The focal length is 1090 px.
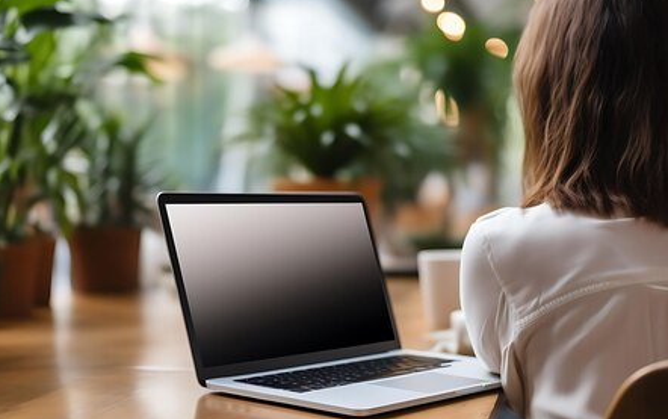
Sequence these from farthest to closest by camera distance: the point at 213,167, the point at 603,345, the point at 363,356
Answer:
the point at 213,167 > the point at 363,356 > the point at 603,345

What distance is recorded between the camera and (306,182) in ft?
9.66

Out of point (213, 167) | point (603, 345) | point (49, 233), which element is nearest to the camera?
point (603, 345)

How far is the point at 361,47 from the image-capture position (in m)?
11.0

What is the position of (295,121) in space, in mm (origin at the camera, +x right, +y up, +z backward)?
(-107, 242, -3004)

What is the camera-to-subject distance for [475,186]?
216 inches

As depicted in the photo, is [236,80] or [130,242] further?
[236,80]

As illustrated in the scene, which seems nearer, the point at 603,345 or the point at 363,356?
the point at 603,345

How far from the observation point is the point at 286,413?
3.91 ft

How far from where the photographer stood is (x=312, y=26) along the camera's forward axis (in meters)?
11.3

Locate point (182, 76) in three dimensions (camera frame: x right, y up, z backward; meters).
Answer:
(-1.23, 1.08, -8.81)

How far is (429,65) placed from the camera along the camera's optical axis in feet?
15.3

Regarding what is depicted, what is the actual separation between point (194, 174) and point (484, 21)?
4.35 m

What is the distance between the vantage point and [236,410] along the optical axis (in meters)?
1.21

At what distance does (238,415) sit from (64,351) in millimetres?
622

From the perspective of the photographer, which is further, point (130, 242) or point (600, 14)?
point (130, 242)

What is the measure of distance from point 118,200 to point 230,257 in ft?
4.50

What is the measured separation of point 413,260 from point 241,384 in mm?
1988

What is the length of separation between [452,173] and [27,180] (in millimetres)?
1596

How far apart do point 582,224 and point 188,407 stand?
0.51 m

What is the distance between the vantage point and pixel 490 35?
15.7ft

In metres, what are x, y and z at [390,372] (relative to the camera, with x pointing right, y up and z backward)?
(0.07, -0.21, -1.42)

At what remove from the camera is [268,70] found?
8757 millimetres
